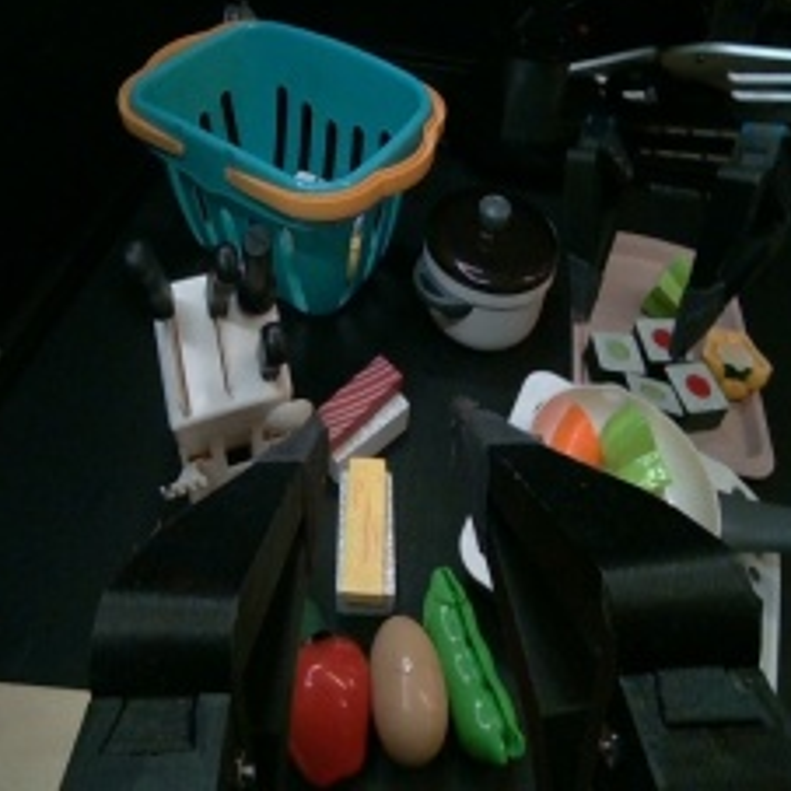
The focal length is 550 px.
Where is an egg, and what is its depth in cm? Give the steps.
Pixel: (411, 691)
Edge pixels: (372, 691), (446, 691)
Size in the image = 446 - 372 = 74 px
True size ≈ 4.0 cm
Distance from the camera = focal length · true size / size in the image = 550 · 4.0 / 74 = 29.7 cm
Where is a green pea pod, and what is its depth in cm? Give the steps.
Pixel: (463, 670)
Edge pixels: (444, 675), (491, 659)
Size in the image = √((491 - 444)² + (675 - 659)²) = 50 px
True size ≈ 2.8 cm
Distance from the camera = focal length · true size / size in the image = 550 · 2.8 / 50 = 30.8 cm
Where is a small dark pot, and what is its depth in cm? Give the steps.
Pixel: (491, 306)
Edge pixels: (422, 253), (547, 287)
Size in the image = √((547 - 422)² + (287 - 253)²) = 130 px
True size ≈ 10.9 cm
Distance from the camera = focal length · true size / size in the image = 550 · 10.9 / 130 = 46.1 cm
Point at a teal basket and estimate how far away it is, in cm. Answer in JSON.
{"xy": [281, 124], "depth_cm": 62.4}
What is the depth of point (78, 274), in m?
0.536
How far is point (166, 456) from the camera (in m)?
0.428
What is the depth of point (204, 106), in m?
0.569
